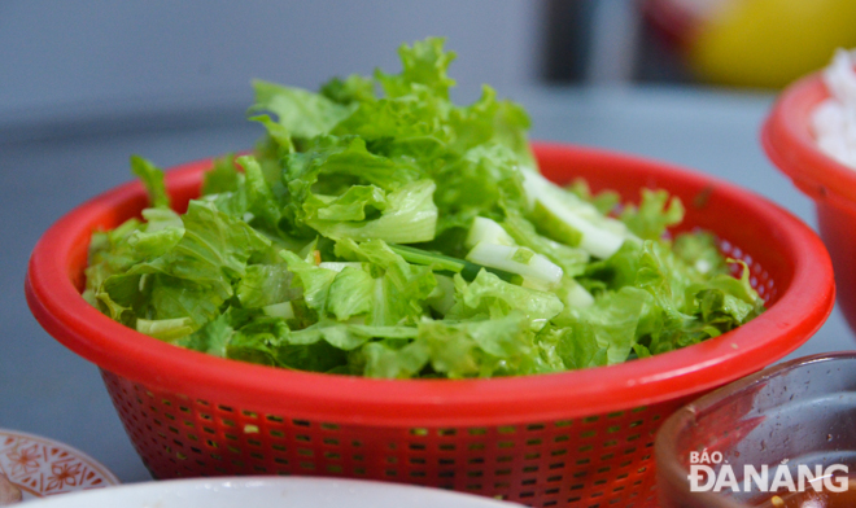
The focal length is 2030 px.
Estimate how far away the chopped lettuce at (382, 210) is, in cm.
59.1
